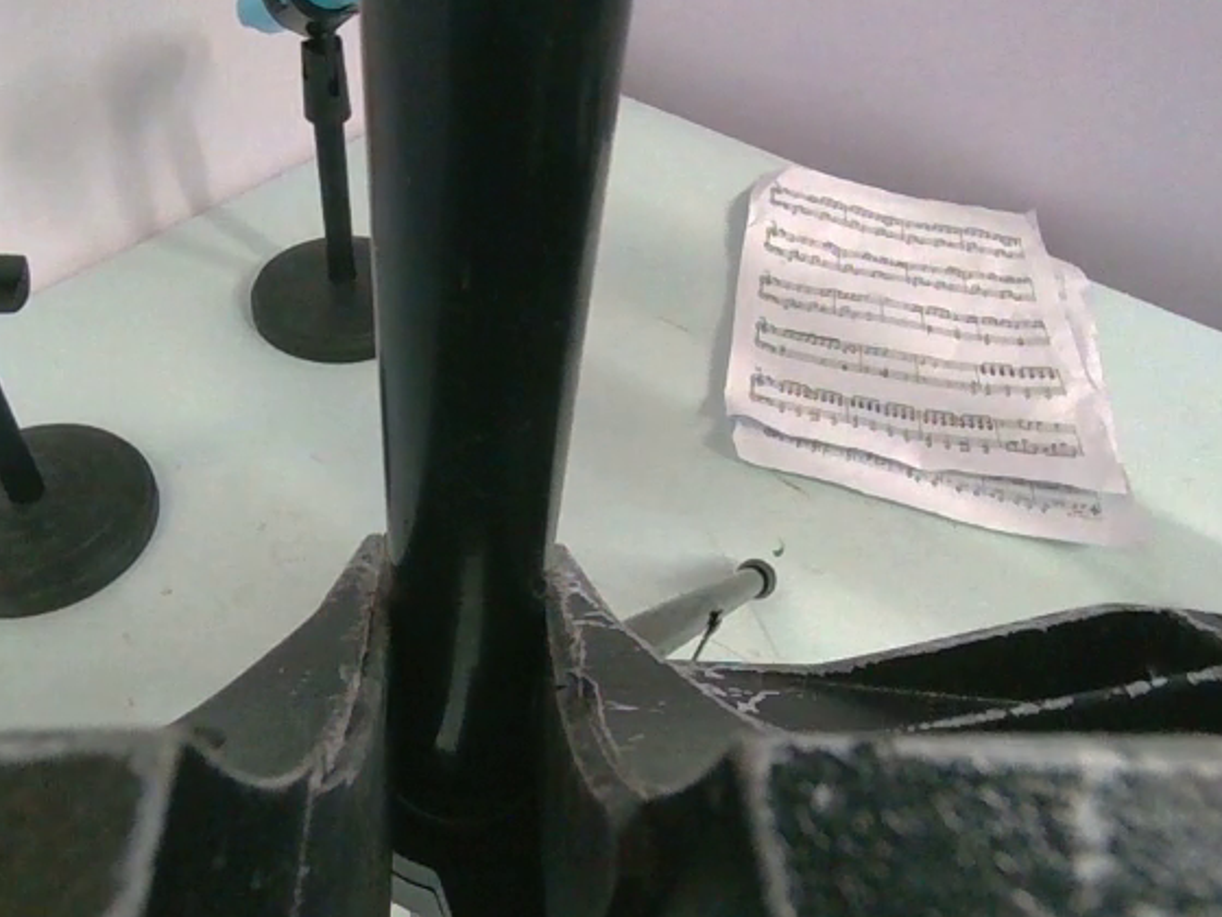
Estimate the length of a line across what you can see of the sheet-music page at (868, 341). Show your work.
Physical span ≈ 21.8 cm
Edge pixels: (737, 314), (1102, 390)
Span in pixels = √((1102 − 737)² + (390 − 314)²) = 373 px
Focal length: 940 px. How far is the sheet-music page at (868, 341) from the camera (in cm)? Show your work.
Depth = focal length × physical span / span in pixels = 940 × 21.8 / 373 = 54.9 cm
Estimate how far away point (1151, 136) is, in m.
0.612
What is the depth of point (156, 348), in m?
0.550
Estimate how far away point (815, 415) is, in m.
0.529
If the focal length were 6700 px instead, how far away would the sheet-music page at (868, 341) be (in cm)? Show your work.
Depth = focal length × physical span / span in pixels = 6700 × 21.8 / 373 = 391.6 cm
